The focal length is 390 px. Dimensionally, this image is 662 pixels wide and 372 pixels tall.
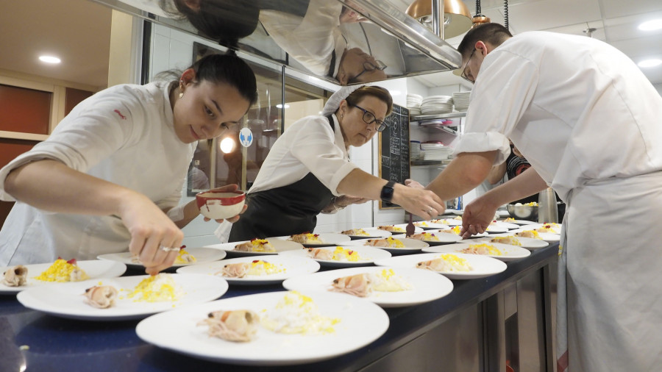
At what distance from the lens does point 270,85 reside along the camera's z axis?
3867 millimetres

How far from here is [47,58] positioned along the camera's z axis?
18.2 feet

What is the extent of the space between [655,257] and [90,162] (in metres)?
1.75

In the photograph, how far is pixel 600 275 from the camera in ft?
4.18

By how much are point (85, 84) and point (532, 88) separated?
24.6ft

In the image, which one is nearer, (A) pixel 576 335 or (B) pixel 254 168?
(A) pixel 576 335

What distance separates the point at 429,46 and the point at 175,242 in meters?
1.41

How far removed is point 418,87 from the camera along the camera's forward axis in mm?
6695

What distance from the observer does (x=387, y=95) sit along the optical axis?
2471 mm

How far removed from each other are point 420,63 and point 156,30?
6.77 feet

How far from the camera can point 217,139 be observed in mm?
3414

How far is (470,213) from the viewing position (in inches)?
84.9

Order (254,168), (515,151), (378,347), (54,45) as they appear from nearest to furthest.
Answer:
(378,347) < (515,151) < (254,168) < (54,45)

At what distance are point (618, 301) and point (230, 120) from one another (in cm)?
149

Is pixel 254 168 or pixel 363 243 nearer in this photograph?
pixel 363 243

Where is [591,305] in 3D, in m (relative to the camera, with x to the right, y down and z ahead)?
(0.87, 0.40, 1.30)

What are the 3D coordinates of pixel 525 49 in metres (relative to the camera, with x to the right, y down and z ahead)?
(0.73, -0.51, 1.45)

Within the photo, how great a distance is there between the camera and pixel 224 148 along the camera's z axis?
3.48 metres

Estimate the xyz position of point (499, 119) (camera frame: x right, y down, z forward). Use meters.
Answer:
(0.63, -0.25, 1.45)

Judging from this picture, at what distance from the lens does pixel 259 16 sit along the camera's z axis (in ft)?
4.41

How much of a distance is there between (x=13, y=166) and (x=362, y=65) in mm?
1491

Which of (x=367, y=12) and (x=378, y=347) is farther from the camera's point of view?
(x=367, y=12)

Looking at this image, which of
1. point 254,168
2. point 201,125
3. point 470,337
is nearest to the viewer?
point 470,337
